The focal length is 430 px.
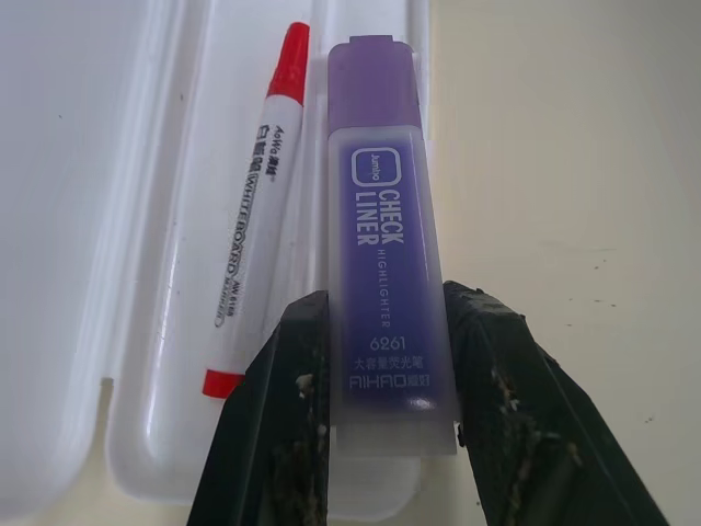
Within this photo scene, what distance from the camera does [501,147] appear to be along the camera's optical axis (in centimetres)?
14.5

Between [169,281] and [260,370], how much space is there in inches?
3.38

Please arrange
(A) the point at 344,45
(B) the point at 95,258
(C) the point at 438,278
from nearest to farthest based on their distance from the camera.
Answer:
(C) the point at 438,278 < (A) the point at 344,45 < (B) the point at 95,258

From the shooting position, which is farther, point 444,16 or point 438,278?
point 444,16

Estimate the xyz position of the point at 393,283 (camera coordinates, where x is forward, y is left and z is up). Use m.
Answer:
(0.087, -0.009, -0.004)

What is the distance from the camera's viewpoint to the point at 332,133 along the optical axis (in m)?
0.108

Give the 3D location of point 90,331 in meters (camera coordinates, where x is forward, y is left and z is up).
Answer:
(0.142, 0.086, -0.022)

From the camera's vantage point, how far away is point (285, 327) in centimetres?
7.7

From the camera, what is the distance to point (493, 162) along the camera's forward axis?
0.144 meters

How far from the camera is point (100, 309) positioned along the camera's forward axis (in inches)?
5.63

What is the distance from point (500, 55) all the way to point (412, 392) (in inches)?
5.15

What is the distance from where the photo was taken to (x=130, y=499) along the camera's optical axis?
0.420 feet

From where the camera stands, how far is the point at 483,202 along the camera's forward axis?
14.1cm

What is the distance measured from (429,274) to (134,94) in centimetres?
13.9

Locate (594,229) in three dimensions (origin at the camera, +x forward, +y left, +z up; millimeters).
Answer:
(137, -78, 11)

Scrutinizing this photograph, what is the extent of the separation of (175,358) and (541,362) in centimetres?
11.0

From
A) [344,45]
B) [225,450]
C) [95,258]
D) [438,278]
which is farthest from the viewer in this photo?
[95,258]

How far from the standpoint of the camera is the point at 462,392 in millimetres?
79

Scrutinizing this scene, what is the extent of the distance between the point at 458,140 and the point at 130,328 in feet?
0.409

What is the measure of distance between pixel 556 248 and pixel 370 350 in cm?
8.5

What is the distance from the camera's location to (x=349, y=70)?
0.117 meters

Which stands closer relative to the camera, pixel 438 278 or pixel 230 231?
pixel 438 278

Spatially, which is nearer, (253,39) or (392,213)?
(392,213)
